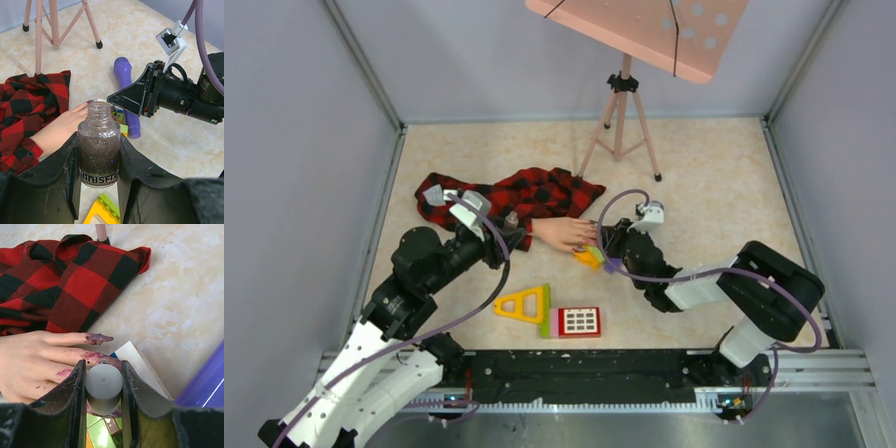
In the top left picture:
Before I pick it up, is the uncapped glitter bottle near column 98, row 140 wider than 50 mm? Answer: no
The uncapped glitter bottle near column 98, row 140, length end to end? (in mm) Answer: 48
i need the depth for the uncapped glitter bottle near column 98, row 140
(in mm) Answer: 103
